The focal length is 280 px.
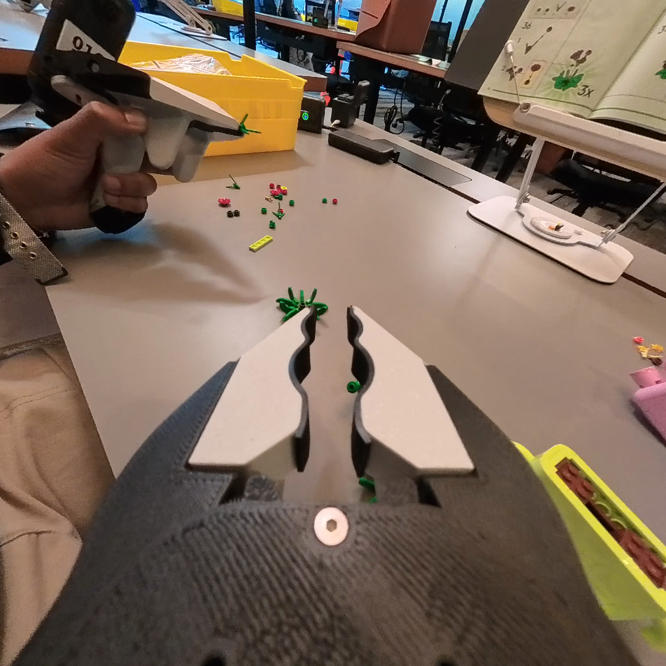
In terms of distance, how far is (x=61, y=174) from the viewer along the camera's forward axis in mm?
224

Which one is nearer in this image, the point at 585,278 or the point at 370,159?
the point at 585,278

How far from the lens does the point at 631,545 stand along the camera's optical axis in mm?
124

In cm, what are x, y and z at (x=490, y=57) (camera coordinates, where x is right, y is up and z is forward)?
(20.7, 36.3, 36.8)

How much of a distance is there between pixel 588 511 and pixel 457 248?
12.47 inches

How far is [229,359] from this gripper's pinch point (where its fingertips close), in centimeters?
10.0

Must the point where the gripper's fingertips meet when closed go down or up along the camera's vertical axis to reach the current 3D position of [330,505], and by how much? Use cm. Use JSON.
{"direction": "down", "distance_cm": 4.7}

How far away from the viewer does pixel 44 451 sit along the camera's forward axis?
0.652 feet

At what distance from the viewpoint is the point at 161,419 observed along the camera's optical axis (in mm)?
172

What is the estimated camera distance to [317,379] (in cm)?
20.8

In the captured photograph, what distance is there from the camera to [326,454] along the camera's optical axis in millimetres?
173

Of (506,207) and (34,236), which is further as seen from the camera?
(506,207)

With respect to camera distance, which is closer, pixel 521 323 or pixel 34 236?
pixel 34 236

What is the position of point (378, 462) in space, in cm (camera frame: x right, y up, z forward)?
(1.2, -3.3, 7.1)

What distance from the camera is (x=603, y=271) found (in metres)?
0.39

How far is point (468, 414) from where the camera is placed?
0.08m

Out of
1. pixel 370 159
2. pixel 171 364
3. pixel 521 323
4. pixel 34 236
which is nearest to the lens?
pixel 171 364

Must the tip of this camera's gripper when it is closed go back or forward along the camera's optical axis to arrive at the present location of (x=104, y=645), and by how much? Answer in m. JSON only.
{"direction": "back", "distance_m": 0.115}

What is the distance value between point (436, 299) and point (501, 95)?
0.996 ft

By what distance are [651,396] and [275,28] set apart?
10.732ft

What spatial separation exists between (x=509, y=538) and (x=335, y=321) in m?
0.21

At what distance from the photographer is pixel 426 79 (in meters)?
1.64

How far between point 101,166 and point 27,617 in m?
0.30

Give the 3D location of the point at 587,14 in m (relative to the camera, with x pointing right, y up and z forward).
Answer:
(0.280, 0.351, 0.308)

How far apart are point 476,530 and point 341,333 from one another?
196 millimetres

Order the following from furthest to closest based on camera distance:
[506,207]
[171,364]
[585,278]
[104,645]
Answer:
[506,207]
[585,278]
[171,364]
[104,645]

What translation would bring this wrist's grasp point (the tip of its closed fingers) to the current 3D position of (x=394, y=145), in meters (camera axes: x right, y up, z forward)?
(0.144, 0.425, 0.504)
